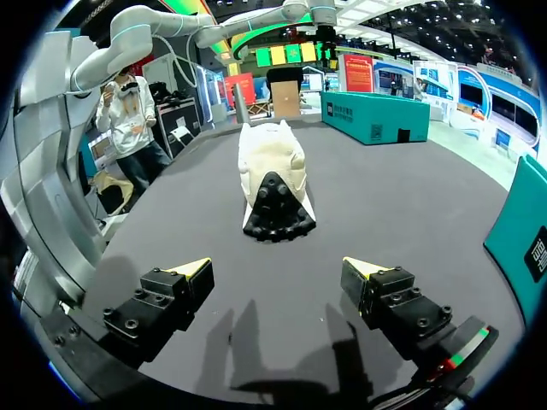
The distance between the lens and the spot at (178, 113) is 1.907 m.
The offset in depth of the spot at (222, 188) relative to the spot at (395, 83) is -3.694 m.
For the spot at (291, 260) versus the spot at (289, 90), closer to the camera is the spot at (291, 260).
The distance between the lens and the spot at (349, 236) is 0.205 m.
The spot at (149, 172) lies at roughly 1.152 m from the camera.
